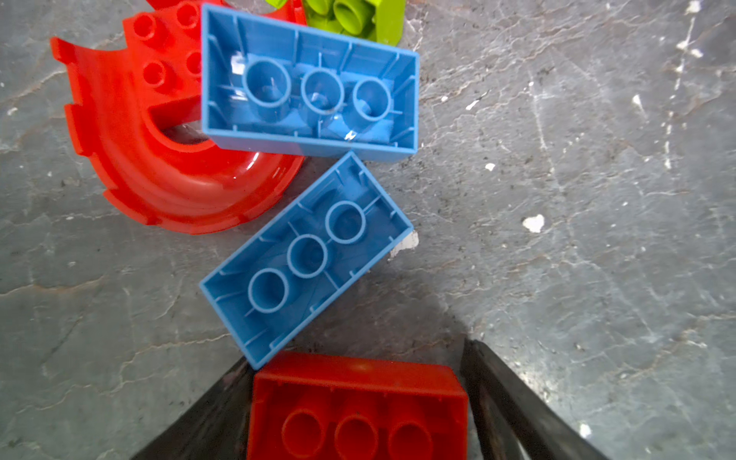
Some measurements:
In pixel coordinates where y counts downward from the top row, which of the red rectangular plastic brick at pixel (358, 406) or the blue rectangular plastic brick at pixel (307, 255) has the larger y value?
The red rectangular plastic brick
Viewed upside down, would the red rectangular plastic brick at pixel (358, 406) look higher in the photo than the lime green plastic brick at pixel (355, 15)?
Yes
